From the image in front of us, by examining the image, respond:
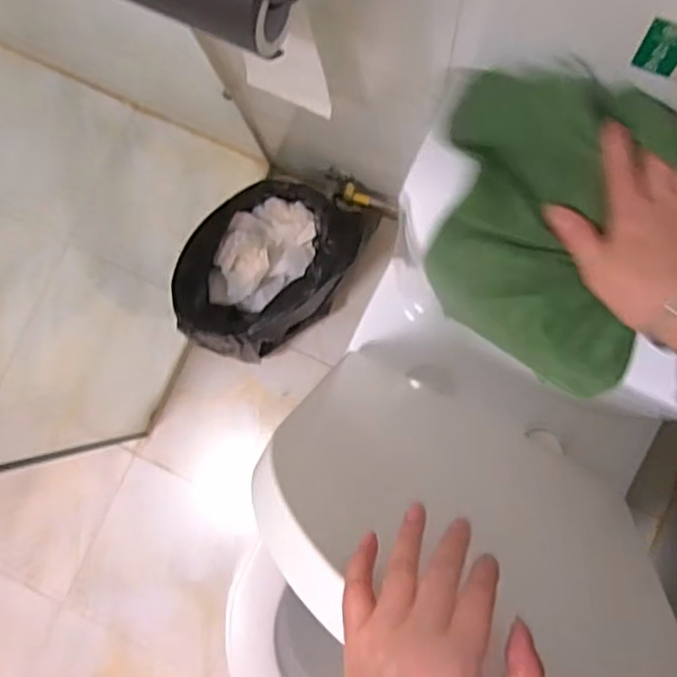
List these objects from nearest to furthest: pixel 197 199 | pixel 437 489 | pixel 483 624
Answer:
pixel 483 624
pixel 437 489
pixel 197 199

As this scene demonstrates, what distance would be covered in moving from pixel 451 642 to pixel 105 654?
2.889 feet

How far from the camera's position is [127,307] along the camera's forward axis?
1034mm

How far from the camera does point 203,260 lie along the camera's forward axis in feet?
3.10

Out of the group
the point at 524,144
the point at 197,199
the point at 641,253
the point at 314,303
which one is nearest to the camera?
the point at 641,253

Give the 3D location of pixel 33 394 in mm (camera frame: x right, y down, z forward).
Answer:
(-467, 83, 1063)

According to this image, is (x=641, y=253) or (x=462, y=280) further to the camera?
(x=462, y=280)

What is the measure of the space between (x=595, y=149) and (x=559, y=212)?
49 millimetres

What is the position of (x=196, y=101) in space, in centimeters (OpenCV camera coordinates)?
(-20.4, -34.2, 96.9)

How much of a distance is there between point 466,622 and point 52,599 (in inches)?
35.02

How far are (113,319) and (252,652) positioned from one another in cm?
53.4

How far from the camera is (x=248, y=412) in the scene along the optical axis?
1.07 metres

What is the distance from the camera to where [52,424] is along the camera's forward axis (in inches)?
41.74

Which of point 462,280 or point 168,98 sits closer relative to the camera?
point 462,280

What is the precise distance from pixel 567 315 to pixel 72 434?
84.0 centimetres

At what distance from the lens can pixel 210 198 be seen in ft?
3.31

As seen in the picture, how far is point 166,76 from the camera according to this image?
3.084 feet

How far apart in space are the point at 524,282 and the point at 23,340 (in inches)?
34.08

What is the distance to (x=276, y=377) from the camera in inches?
41.49

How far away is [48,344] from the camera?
106.3 centimetres

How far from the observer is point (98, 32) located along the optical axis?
887mm

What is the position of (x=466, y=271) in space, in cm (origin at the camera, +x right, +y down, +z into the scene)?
(8.8, -4.7, 46.6)

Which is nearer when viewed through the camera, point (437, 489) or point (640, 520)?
point (437, 489)
